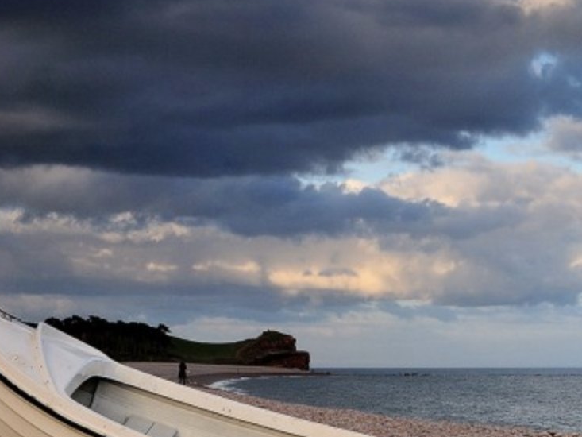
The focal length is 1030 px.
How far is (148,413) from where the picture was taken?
1140 centimetres

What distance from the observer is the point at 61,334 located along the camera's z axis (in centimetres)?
1152

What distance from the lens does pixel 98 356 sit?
11444 millimetres

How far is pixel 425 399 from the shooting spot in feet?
248

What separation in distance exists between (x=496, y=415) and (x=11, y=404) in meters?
49.6

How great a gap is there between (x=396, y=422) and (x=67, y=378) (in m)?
25.1

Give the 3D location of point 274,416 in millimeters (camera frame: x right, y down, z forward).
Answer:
(-180, 2130, 11093)

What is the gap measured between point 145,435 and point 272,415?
2.09 m

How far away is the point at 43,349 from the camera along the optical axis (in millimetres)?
10518

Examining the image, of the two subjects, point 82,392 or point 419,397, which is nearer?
point 82,392

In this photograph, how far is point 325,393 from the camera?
7958 cm

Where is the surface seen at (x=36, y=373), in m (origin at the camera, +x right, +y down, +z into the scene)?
(-2.46, 1.50, 9.82)

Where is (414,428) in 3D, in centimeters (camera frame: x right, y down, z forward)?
(369, 631, 3142)

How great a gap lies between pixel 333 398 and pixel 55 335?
2366 inches

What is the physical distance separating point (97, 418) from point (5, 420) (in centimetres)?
114

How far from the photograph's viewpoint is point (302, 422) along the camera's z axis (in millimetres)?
11039

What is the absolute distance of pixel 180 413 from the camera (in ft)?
37.1

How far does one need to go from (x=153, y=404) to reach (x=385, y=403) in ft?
181

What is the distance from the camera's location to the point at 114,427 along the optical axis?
919cm
